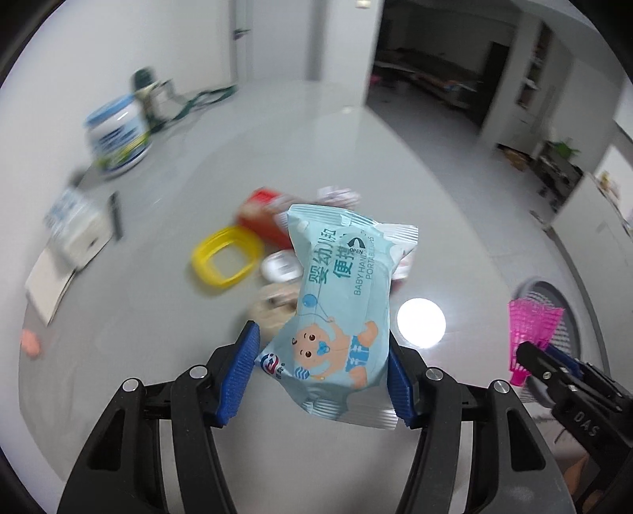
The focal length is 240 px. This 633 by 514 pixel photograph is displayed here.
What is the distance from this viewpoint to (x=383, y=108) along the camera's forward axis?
2.600 m

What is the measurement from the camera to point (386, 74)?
3.389m

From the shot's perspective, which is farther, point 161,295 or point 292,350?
point 161,295

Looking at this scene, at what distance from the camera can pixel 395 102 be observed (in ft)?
9.469

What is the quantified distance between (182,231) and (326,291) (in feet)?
0.937

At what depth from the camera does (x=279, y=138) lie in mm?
455

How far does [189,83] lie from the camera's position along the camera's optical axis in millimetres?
1150

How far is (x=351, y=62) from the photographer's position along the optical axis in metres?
1.543

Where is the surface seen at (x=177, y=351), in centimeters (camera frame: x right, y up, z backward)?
(-14.7, -9.1, -21.4)

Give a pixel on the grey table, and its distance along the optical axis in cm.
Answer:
(166,356), 20.9 cm

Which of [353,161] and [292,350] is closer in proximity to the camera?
[292,350]

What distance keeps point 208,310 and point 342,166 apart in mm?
324

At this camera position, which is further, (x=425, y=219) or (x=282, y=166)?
(x=282, y=166)

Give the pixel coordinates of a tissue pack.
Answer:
[77,225]

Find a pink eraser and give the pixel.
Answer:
(31, 342)

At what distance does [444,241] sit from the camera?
32.9cm

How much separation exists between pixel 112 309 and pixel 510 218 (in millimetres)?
2441

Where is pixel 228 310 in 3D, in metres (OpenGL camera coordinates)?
(-0.095, -0.050, -0.247)

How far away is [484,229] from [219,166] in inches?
69.98

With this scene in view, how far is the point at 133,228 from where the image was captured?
29.8 centimetres
